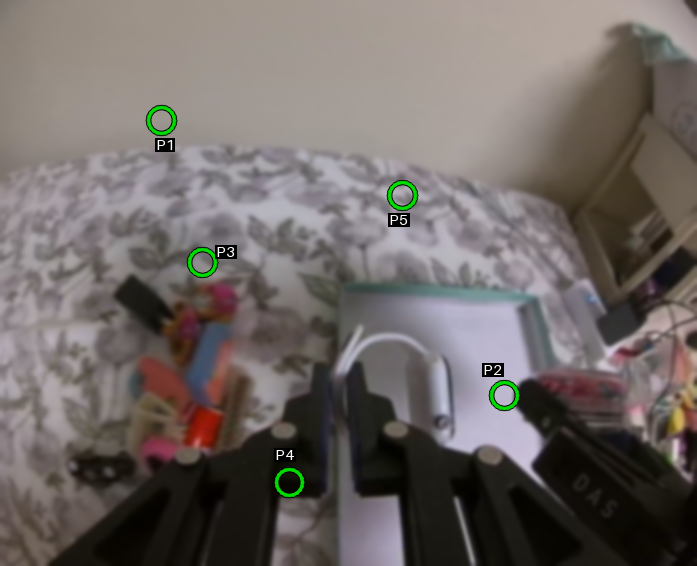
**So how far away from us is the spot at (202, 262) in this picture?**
0.298 meters

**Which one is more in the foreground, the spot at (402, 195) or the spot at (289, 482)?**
The spot at (289, 482)

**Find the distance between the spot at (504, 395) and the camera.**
0.265 meters

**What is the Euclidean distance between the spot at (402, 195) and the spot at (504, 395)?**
0.280 meters

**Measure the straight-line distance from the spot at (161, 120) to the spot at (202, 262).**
0.294 meters

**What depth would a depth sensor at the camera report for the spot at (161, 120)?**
0.375 meters

